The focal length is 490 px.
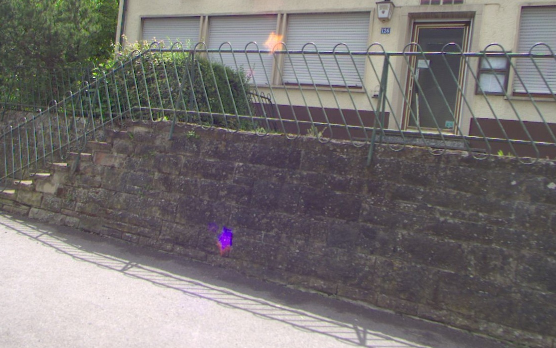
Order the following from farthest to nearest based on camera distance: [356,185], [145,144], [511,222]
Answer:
[145,144]
[356,185]
[511,222]

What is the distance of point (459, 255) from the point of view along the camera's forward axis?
4365mm

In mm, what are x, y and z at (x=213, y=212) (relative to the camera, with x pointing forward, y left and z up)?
(5341, 712, -403)

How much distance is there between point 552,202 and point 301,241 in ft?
7.02

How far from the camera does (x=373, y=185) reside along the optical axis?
4.75m

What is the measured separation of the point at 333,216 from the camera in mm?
4864

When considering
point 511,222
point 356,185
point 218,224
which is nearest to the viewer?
point 511,222

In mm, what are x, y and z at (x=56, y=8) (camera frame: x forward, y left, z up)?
(8891, 4187, 3011)

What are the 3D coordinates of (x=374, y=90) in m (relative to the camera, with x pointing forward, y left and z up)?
(10.07, -1.90, 1.62)

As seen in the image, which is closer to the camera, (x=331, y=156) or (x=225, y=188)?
(x=331, y=156)

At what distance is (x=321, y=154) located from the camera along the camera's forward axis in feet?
16.5

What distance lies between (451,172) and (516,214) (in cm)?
60

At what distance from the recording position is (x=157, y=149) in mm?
5822

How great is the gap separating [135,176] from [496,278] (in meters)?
3.92

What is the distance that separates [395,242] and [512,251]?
2.97 ft

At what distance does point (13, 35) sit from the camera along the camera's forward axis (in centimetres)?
841

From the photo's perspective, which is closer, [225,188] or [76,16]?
[225,188]

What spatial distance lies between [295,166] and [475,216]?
170 centimetres

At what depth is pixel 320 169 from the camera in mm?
4993

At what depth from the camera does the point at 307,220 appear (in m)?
4.99

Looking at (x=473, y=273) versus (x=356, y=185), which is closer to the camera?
(x=473, y=273)

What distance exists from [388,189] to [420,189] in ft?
0.90

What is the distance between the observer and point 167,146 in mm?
5818
